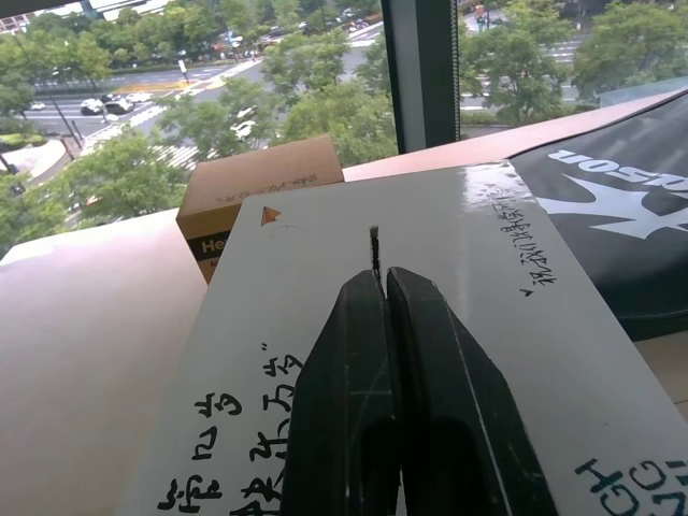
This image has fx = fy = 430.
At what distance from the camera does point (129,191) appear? Around 107.1 cm.
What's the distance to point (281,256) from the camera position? Close to 14.6 cm.
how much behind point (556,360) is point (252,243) 5.7 cm behind.
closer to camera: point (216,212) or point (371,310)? Point (371,310) is closest.
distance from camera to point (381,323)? 7.3 cm from the camera.
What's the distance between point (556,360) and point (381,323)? Around 5.4 cm, point to point.
